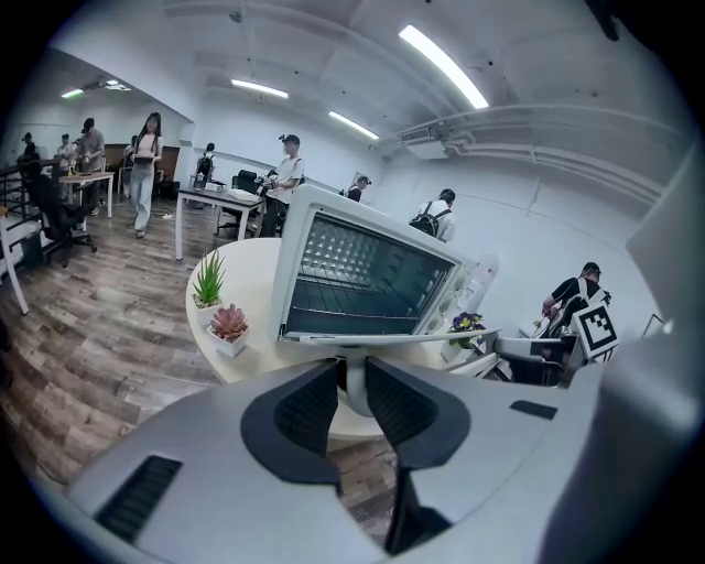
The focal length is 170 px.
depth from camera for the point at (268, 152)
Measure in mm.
approximately 3383 mm
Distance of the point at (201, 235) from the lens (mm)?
approximately 1967 mm
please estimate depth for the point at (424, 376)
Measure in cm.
approximately 7.7 cm
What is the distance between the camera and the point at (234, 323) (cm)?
approximately 21.3 cm
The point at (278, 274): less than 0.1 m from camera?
no
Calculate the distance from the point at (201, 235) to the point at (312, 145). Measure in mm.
approximately 3528 mm
